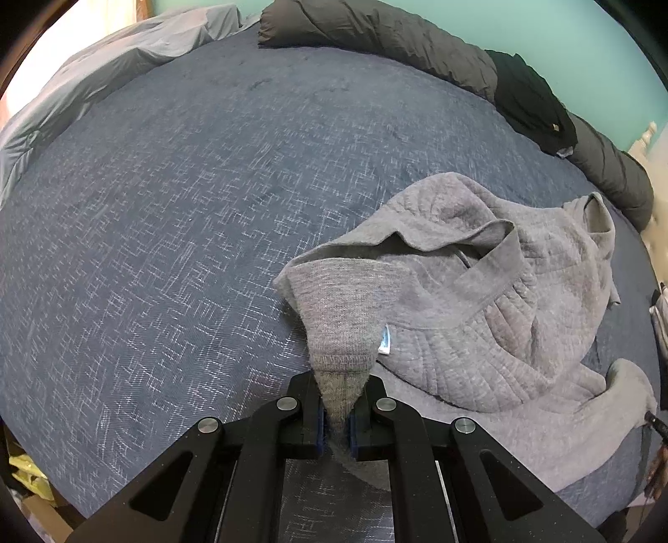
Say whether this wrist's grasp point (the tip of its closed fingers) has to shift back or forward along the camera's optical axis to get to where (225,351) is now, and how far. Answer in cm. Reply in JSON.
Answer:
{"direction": "forward", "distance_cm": 2.2}

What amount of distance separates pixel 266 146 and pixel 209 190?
0.293 ft

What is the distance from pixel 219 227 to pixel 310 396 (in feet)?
0.55

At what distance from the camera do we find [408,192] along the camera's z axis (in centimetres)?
22.3

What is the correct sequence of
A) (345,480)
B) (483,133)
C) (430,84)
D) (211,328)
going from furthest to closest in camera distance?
(430,84)
(483,133)
(211,328)
(345,480)

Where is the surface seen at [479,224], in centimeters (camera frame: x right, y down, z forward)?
(13.9, -5.4, 21.7)

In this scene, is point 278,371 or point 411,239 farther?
point 411,239

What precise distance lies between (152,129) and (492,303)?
1.541 ft

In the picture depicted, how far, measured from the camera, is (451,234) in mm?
212

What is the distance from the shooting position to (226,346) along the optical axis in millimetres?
155

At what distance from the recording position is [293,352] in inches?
6.40

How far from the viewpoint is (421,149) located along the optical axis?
0.32m

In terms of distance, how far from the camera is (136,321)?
14.4 cm

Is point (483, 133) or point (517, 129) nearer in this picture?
point (483, 133)

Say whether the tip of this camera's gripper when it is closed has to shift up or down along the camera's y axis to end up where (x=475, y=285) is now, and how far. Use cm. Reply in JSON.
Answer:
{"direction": "up", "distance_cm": 3.0}

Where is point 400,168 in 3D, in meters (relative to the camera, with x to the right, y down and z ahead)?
(0.077, -0.135, 0.282)

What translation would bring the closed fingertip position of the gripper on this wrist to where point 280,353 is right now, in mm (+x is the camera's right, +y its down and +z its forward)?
(-37, 14, 30)

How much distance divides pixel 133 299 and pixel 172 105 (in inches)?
14.07

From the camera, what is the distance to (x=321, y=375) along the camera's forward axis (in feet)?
0.29

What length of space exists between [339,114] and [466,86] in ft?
1.89

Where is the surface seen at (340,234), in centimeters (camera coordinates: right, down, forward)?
(0.3, -3.9, 21.9)

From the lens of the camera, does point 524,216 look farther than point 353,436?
Yes

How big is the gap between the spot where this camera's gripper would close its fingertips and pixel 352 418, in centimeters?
5.5

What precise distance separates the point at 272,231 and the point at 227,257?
4.4cm

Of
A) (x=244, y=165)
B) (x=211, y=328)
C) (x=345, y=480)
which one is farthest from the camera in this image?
(x=244, y=165)

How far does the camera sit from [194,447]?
0.05 metres

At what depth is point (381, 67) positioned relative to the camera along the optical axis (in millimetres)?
494
